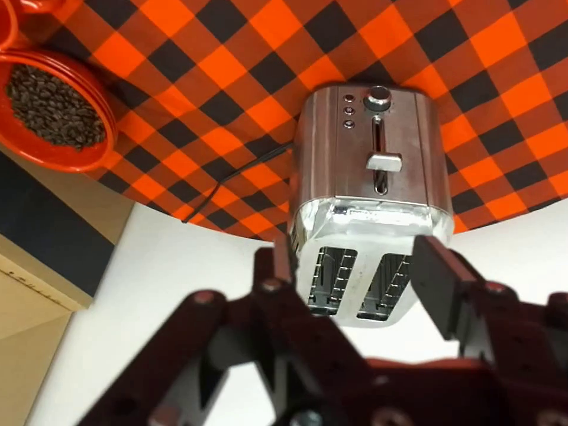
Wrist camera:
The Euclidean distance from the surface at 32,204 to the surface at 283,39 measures 70.7 cm.
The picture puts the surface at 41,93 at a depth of 50.3 cm.
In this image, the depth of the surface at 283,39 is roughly 44.9 cm.
